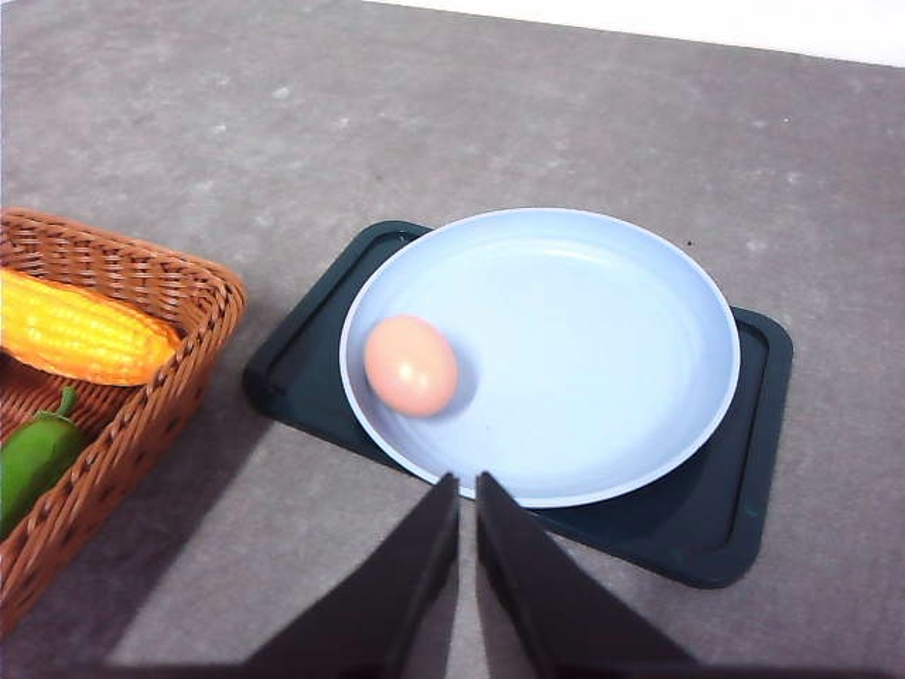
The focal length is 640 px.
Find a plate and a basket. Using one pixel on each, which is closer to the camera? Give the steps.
Plate: pixel (591, 335), depth ≈ 34.9 cm
Basket: pixel (130, 423), depth ≈ 26.4 cm
Compare the depths: 26.4 < 34.9
Answer: basket
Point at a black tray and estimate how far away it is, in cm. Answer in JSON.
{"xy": [689, 526], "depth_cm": 28.2}
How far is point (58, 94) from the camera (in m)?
0.579
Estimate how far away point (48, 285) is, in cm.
33.0
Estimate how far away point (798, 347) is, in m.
0.352
